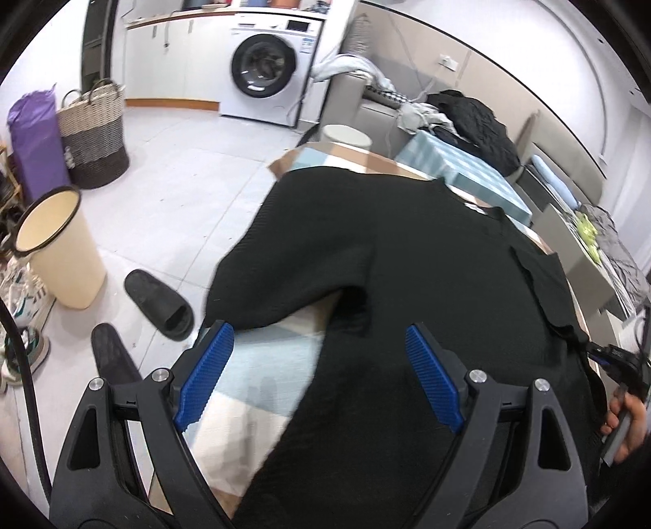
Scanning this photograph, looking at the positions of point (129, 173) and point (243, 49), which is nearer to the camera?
point (129, 173)

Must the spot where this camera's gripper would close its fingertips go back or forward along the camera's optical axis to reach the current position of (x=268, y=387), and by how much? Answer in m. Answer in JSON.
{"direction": "forward", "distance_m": 0.037}

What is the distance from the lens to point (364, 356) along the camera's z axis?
19.4cm

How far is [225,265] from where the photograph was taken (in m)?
0.234

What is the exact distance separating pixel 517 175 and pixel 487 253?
8.886ft

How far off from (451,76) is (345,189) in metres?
2.645

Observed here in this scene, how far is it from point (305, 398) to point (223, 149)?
169.1 centimetres

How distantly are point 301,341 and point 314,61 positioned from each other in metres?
2.151

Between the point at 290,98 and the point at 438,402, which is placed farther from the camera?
the point at 290,98

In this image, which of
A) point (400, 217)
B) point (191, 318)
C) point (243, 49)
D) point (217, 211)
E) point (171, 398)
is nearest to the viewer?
point (171, 398)

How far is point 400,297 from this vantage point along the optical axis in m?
0.256

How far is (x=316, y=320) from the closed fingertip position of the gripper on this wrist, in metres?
0.089

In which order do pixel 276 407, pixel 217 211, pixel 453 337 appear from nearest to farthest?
pixel 276 407 < pixel 453 337 < pixel 217 211

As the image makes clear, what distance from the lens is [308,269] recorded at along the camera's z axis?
234 mm

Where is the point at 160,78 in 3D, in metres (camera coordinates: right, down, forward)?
(-1.682, -1.889, 1.749)

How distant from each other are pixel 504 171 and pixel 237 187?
6.218 ft

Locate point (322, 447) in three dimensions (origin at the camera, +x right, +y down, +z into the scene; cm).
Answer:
(0.3, 13.4, 13.9)

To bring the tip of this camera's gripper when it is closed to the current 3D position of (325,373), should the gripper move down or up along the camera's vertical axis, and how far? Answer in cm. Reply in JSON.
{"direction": "down", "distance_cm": 5.6}

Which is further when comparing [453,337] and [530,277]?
[530,277]

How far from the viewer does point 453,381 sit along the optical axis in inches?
2.63

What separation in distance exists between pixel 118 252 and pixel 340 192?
3.150 feet

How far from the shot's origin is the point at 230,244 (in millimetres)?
977

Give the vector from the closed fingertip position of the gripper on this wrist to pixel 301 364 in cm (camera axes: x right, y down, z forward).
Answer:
(-1.4, 5.2, 5.7)

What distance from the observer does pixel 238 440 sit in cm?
13.4

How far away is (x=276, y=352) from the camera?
19.0cm

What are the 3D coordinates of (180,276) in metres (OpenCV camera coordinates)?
(-0.503, 0.072, 0.817)

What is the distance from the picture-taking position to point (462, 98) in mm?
1524
